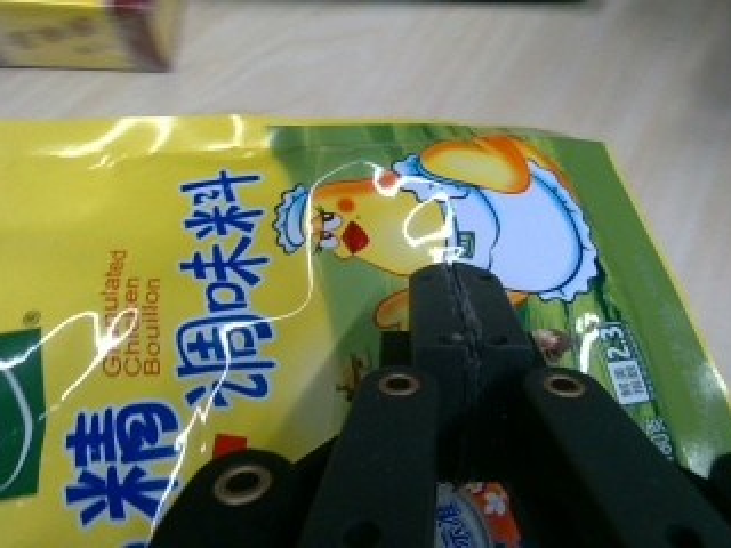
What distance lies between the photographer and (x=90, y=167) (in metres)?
0.12

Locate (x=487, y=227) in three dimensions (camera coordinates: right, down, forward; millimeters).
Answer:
(28, -11, 112)

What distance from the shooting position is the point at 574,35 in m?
0.18

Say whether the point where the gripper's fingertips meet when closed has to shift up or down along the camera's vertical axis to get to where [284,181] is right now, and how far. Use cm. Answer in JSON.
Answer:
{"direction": "up", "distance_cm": 3.1}

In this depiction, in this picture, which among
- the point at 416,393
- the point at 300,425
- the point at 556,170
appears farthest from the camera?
the point at 556,170

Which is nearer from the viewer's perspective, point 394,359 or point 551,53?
point 394,359

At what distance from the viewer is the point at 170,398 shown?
10.8 cm

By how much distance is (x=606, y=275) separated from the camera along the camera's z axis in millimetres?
120

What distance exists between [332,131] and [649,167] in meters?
0.11

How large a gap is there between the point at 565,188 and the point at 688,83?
0.311 ft

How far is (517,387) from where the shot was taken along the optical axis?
0.234 ft

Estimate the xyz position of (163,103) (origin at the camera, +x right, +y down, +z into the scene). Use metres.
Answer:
(-0.063, -0.054, 0.162)

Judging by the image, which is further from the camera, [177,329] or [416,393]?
[177,329]

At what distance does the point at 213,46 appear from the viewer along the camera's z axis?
17.3cm

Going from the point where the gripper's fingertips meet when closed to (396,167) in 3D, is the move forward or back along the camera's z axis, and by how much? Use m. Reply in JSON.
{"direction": "forward", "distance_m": 0.018}

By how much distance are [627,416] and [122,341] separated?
0.327 feet

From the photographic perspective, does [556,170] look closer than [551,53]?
Yes

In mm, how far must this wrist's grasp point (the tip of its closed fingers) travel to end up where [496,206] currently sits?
31

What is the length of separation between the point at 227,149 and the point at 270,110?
1.42 inches

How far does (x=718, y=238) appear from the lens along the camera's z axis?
148 mm

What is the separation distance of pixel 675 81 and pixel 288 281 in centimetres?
16.5

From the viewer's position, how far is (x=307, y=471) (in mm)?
63

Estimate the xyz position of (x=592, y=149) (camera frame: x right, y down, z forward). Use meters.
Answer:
(0.069, -0.038, 0.145)

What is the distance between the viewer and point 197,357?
110 millimetres

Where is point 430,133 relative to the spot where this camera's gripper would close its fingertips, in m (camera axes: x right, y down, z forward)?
(-0.001, -0.047, 0.027)

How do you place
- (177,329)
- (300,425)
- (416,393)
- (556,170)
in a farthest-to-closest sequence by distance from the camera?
1. (556,170)
2. (177,329)
3. (300,425)
4. (416,393)

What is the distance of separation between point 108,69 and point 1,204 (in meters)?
0.07
